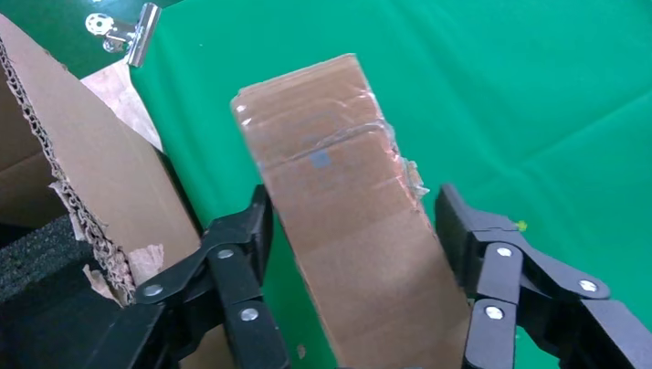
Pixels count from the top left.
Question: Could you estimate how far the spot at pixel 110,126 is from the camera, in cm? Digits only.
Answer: 28.2

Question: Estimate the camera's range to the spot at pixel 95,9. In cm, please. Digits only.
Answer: 40.6

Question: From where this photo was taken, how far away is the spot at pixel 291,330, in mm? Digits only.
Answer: 369

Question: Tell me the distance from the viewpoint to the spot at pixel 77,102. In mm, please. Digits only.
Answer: 240

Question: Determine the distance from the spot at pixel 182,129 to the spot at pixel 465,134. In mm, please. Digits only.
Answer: 286

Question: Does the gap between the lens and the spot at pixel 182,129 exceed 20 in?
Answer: No

